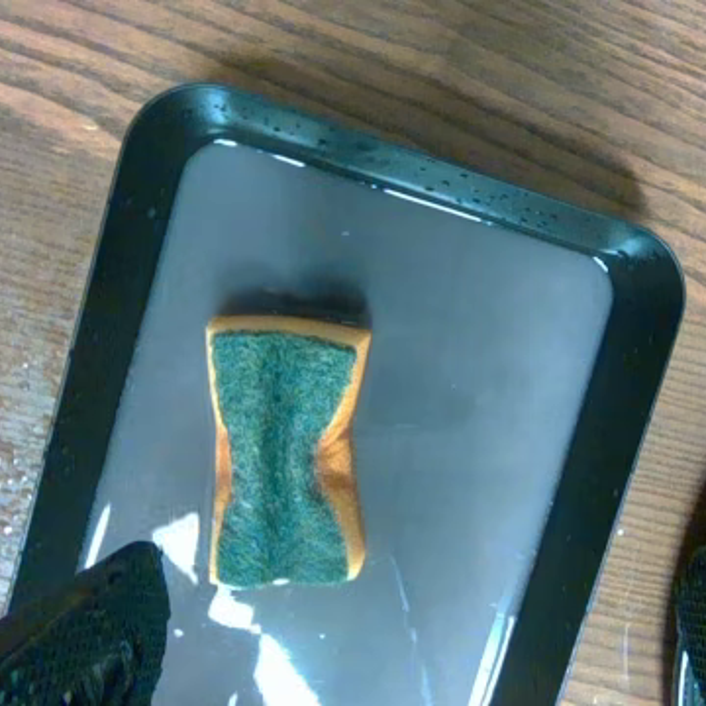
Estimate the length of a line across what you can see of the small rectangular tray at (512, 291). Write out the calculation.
Actual size ≈ 20.1 cm
Edges: (71, 356), (611, 530)
Size in the image = √((611 - 71)² + (530 - 356)²) = 567 px
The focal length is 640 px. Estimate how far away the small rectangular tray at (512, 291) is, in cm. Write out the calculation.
Distance = focal length · actual size / size in the image = 640 · 20.1 / 567 = 22.7 cm
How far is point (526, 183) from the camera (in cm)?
24.8
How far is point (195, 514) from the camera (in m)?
0.241
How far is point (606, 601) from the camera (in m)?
0.272
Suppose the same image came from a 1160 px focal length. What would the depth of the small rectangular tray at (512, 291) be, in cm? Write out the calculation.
Distance = focal length · actual size / size in the image = 1160 · 20.1 / 567 = 41.1 cm
